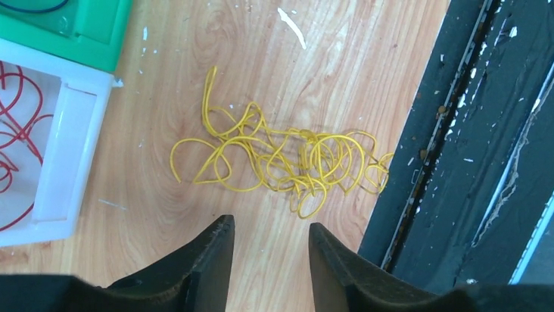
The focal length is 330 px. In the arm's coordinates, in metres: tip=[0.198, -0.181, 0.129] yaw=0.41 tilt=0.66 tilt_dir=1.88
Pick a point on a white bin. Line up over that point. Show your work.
White bin: at (13, 192)
Going straight down, the gripper lands at: (261, 176)
Offset right in the image ≈ -0.184 m
Offset up in the image ≈ -0.009 m
Image right, in the arm's axes = (cos(yaw), sin(yaw)) = (cos(0.41), sin(0.41)) = (0.917, 0.399)
Image up, in the arm's axes = (-sin(yaw), cos(yaw)) = (-0.399, 0.917)
Move = offset right * image right + offset up * image up = -0.184 * (0.917, 0.399) + (-0.009) * (-0.399, 0.917) = (-0.165, -0.082) m
New position = tip + move = (0.198, -0.181) + (-0.165, -0.082) = (0.033, -0.263) m
Length of the move = sqrt((-0.165)^2 + (-0.082)^2) = 0.184 m
Lined up before the move (within 0.02 m)? 0.184 >= 0.02, so no
